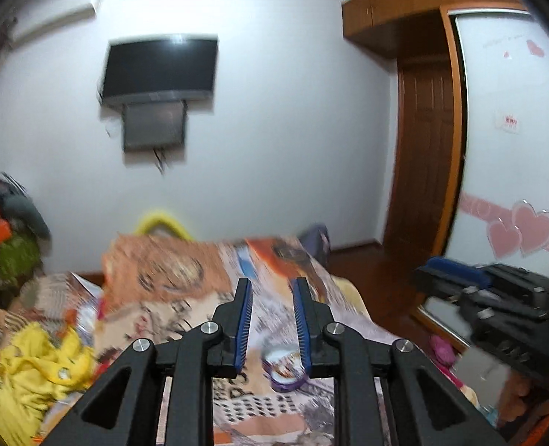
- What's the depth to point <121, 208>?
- About 1.228 m.
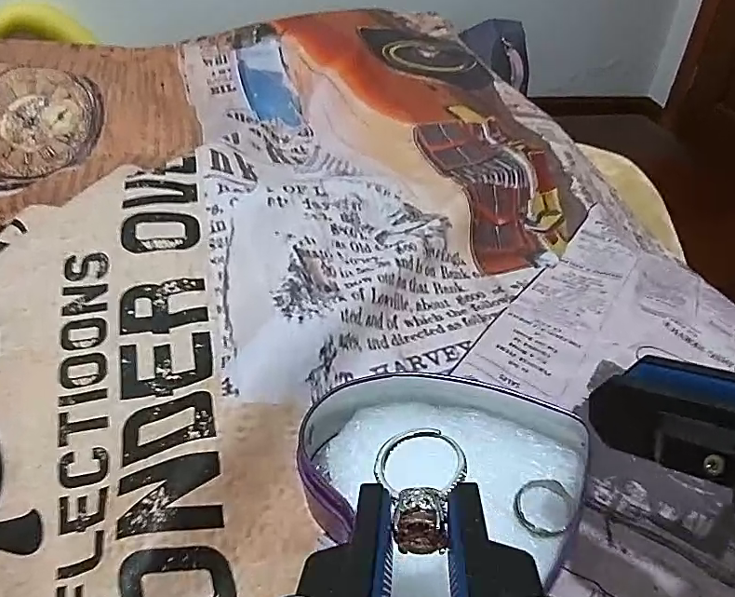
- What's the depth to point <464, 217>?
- About 0.332 m.
